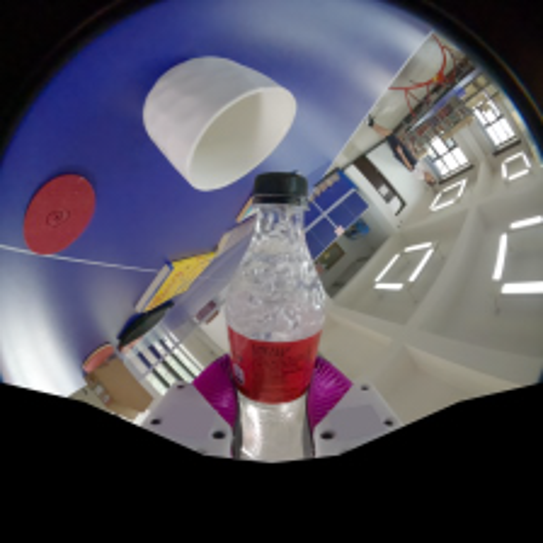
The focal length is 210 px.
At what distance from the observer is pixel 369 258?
8323 millimetres

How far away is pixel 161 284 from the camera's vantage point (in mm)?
474

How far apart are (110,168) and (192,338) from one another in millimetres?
6675

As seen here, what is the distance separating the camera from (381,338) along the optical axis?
10.613ft

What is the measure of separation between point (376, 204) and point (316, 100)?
763.9 centimetres

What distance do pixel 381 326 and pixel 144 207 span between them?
3918mm

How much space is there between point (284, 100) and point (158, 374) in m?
4.905

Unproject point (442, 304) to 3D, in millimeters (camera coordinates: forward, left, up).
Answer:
(2694, -2919, -572)

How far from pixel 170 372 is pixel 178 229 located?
5039 millimetres

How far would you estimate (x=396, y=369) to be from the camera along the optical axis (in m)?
2.529

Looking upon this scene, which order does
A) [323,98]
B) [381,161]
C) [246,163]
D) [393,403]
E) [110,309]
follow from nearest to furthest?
1. [246,163]
2. [323,98]
3. [110,309]
4. [393,403]
5. [381,161]

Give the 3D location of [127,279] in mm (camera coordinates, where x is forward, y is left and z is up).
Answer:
(332, 273, -17)

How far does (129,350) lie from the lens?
78.9cm

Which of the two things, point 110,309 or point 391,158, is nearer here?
point 110,309

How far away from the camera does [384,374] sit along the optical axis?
2504 mm

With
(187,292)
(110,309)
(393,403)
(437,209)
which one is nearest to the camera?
(110,309)

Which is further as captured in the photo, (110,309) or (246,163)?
(110,309)

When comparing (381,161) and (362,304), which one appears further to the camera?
(381,161)

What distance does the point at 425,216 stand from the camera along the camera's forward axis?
6.561 m

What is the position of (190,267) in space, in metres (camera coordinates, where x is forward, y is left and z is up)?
(0.566, 0.229, 0.008)

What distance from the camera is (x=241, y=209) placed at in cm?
54.4

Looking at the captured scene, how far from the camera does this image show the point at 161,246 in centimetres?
35.1

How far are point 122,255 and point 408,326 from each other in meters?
3.657
